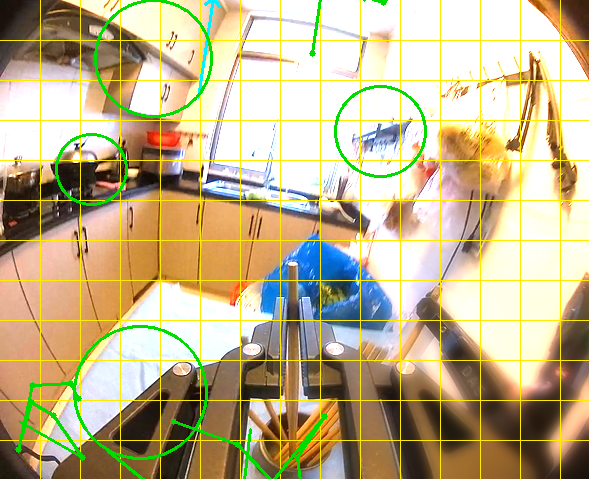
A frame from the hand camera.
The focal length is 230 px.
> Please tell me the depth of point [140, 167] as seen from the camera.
Maybe 1.28 m.
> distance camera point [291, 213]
Roughly 1.40 m.
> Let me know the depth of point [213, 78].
It's roughly 1.52 m from the lens.
